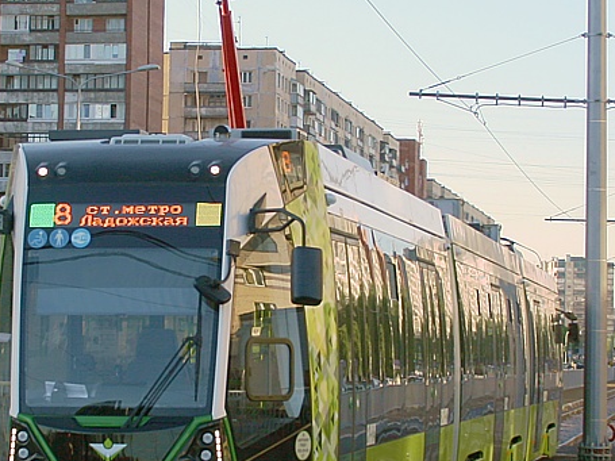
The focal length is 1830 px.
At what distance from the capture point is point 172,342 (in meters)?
11.1

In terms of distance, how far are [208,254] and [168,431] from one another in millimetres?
1141

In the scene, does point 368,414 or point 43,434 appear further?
point 368,414

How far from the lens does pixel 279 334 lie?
11622mm

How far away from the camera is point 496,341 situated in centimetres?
2150

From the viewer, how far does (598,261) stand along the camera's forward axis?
29.8m

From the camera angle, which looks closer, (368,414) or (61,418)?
(61,418)

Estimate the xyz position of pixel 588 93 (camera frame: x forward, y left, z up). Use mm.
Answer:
(30087, -4625, 2245)

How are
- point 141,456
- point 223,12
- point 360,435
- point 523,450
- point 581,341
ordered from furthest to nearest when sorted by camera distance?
point 581,341
point 523,450
point 223,12
point 360,435
point 141,456

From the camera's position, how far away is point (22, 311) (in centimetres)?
1142

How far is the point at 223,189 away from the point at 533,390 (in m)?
15.2

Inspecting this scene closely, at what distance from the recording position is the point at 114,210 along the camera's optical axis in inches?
455

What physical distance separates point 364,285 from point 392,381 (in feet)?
3.61

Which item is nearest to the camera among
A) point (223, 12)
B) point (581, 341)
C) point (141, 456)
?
point (141, 456)

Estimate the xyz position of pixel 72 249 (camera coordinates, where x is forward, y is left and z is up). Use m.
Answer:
(11.47, 1.47, -0.12)

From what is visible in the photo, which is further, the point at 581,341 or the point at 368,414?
the point at 581,341

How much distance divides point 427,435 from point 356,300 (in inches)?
126

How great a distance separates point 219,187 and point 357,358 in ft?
7.11

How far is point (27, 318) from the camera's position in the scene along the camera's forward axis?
37.3ft

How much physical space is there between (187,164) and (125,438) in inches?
72.5

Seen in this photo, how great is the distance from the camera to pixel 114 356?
11158 millimetres

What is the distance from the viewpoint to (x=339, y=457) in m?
12.4

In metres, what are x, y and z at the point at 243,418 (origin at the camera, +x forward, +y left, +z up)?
(11.17, 0.39, -1.14)
